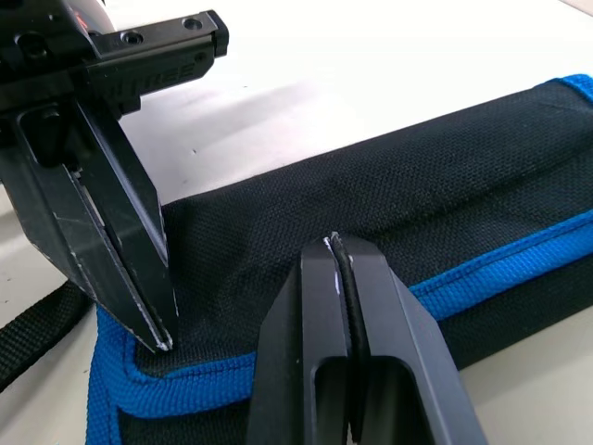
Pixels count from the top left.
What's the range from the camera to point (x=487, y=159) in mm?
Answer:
It's roughly 119 millimeters from the lens.
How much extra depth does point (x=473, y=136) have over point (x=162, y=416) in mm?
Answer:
The gap is 37 millimeters.
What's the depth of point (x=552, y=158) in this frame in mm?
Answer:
Depth: 119 millimeters.
